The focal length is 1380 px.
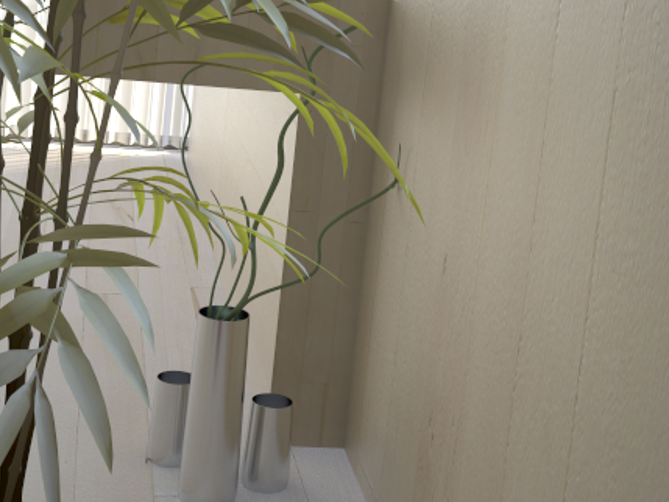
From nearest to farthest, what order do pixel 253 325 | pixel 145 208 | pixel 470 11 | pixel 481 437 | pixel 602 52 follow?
pixel 602 52
pixel 481 437
pixel 470 11
pixel 253 325
pixel 145 208

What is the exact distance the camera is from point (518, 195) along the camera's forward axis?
1518mm

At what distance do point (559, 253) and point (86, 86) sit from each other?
11.3 feet

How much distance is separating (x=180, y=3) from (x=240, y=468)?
123cm

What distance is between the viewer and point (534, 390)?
4.73 ft

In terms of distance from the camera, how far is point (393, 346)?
2.08 meters

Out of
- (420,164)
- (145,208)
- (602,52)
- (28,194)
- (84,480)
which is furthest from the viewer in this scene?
(145,208)

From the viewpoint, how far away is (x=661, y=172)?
3.75 feet

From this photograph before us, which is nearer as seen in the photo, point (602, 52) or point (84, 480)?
point (602, 52)

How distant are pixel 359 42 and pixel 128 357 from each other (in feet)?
4.47

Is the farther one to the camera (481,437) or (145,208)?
(145,208)

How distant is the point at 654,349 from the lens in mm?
1150

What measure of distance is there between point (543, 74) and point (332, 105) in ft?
1.25

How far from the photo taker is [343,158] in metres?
1.23

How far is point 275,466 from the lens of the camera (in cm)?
219

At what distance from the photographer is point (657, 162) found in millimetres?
1154

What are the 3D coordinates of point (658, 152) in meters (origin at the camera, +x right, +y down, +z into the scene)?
(0.27, -0.08, 1.15)

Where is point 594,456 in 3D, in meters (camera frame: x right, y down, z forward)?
(0.23, 0.18, 1.27)

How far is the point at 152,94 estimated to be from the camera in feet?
15.3

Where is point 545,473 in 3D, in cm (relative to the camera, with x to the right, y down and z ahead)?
(21, 22, 140)

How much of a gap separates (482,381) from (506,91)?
0.33 metres

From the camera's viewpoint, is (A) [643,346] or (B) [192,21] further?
(B) [192,21]

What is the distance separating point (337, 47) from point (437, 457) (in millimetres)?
861
